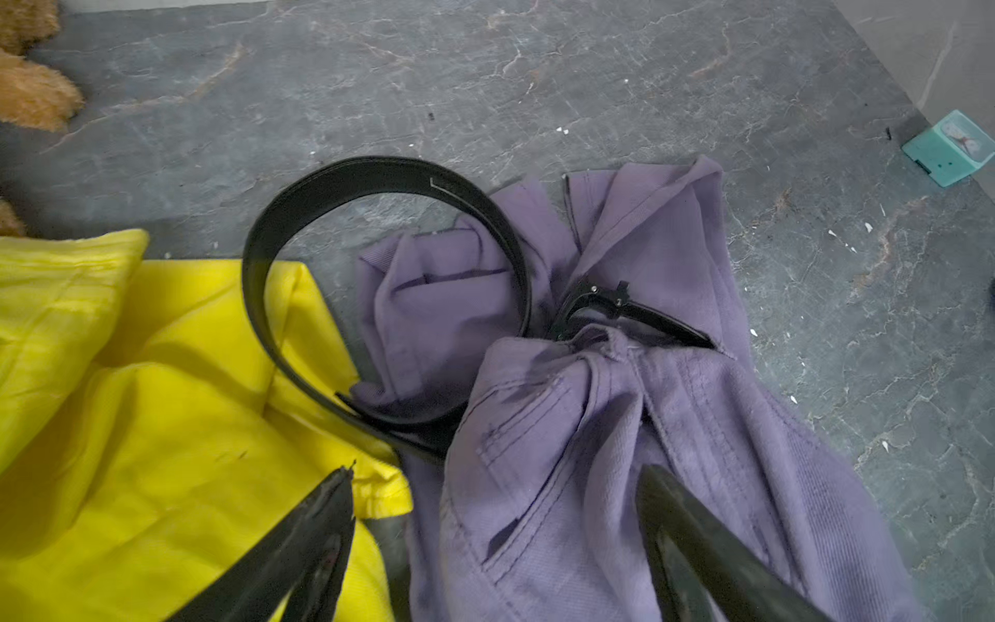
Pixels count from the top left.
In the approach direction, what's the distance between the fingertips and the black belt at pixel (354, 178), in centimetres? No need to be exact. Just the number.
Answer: 24
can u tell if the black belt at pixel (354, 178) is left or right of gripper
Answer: left
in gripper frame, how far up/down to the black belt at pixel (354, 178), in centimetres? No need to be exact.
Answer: up 4
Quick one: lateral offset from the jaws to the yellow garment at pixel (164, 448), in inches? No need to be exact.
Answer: left 7
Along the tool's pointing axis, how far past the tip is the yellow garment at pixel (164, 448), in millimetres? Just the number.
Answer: 70
